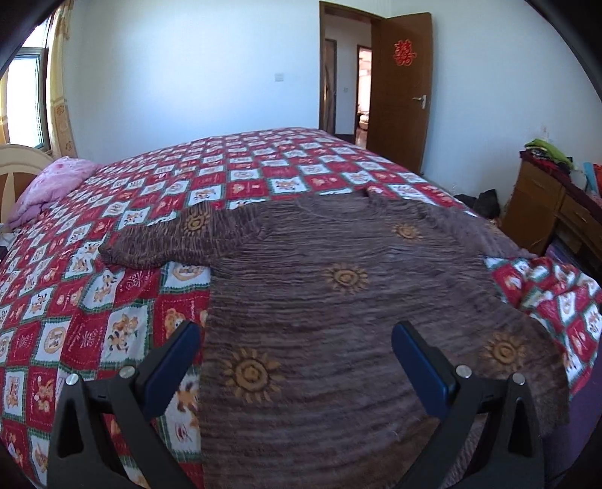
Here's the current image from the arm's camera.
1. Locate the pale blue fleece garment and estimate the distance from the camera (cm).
I can't find the pale blue fleece garment in this picture.
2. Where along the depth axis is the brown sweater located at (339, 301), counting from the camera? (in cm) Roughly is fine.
Looks like 25 cm.
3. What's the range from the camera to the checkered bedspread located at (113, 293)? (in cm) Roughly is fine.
Close to 25 cm.
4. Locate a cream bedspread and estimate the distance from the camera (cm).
I can't answer that: there isn't a cream bedspread in the photo.
